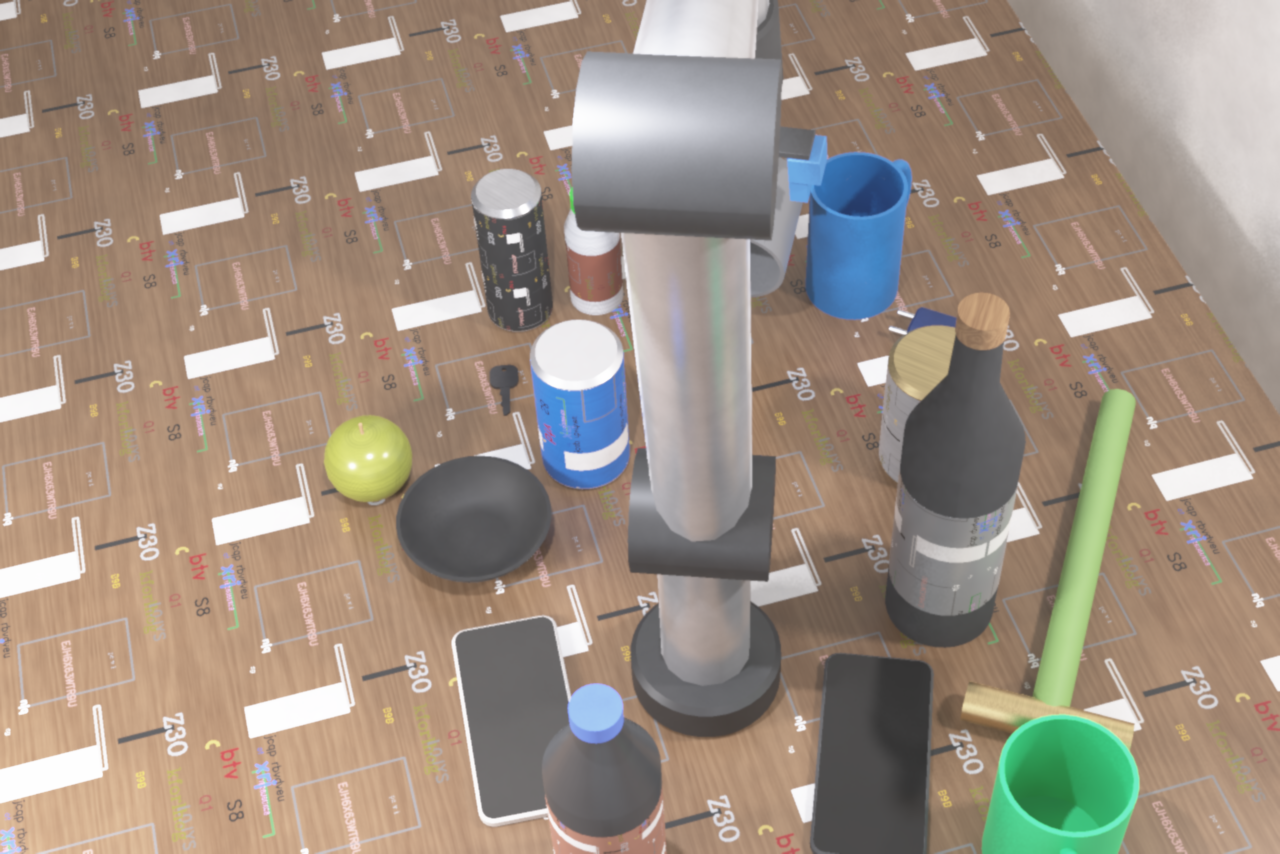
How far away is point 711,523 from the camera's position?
1.100 meters

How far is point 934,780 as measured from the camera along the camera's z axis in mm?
1243

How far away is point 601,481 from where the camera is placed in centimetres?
139.8

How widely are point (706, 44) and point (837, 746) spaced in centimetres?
55.9

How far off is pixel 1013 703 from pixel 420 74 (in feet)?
2.689

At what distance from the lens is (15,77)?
5.687 feet

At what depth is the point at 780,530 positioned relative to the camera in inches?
54.18

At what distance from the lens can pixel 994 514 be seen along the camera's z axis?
1.196 metres

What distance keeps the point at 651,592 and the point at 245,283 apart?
18.08 inches

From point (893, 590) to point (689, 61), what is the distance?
0.579 metres

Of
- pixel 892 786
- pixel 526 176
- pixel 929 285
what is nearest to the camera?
pixel 892 786

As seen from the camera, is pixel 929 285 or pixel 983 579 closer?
pixel 983 579

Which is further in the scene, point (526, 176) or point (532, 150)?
point (532, 150)

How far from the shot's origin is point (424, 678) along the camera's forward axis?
1.307 meters

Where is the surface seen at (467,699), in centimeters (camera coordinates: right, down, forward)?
(-11.7, 18.6, 128.5)

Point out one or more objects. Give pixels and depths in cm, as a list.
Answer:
- can (581, 403): 132.5 cm

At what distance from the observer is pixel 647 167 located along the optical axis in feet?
2.592

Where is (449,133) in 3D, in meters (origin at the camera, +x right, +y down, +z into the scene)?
(-0.168, -0.259, 1.663)
